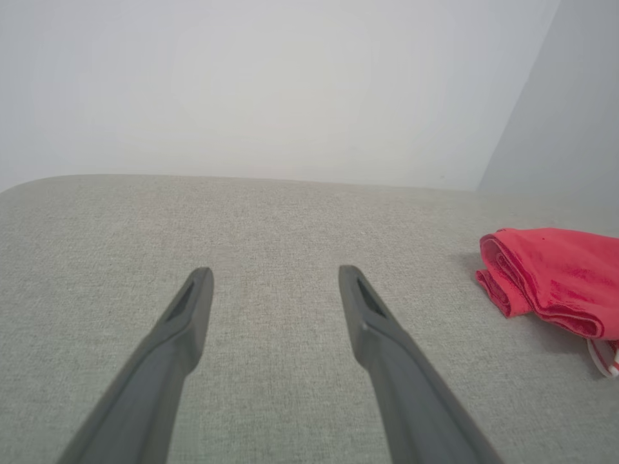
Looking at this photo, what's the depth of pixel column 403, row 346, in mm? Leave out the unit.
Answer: 73
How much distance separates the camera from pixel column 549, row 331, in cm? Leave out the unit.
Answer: 26.9
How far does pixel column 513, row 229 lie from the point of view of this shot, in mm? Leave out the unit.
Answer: 301
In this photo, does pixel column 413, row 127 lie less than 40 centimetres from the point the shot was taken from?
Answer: No.
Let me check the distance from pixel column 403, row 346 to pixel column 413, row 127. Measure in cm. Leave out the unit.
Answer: 68.0
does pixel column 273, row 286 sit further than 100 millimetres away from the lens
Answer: Yes.
